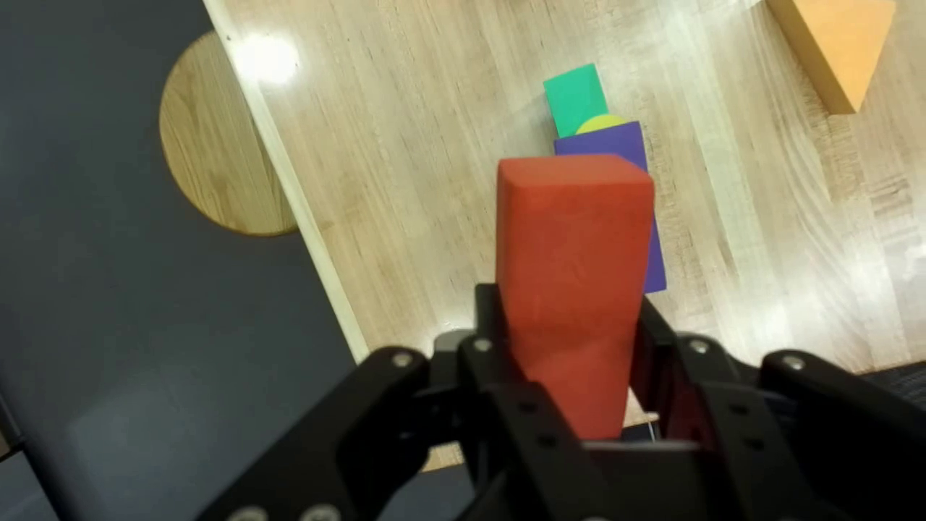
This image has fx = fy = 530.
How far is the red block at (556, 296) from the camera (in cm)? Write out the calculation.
Actual size ~ 3.7 cm
Edge pixels: (499, 296), (643, 297)
Size in pixels = sqrt((643 - 499)**2 + (297 - 296)**2) = 144 px
Depth = focal length * actual size / size in pixels = 530 * 3.7 / 144 = 13.6 cm
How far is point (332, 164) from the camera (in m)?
0.50
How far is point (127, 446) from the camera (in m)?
2.00
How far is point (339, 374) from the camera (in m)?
1.73
